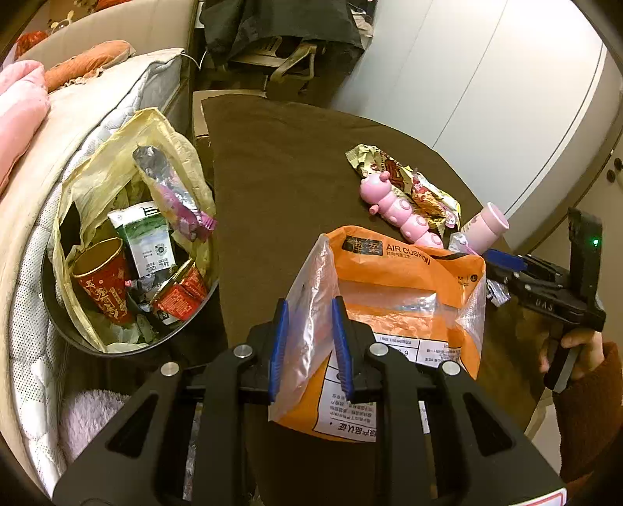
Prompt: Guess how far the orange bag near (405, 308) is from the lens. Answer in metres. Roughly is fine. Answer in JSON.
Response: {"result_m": 0.13}

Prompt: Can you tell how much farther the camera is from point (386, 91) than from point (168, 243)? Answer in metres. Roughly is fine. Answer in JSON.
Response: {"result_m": 0.68}

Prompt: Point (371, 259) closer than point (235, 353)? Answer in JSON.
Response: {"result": false}

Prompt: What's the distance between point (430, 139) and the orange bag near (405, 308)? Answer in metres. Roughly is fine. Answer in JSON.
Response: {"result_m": 0.86}

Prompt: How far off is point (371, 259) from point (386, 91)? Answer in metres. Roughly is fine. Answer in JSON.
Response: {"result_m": 1.14}

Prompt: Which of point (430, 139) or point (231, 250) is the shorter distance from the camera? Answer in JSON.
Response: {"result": "point (231, 250)"}

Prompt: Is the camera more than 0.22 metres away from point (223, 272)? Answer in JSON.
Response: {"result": false}

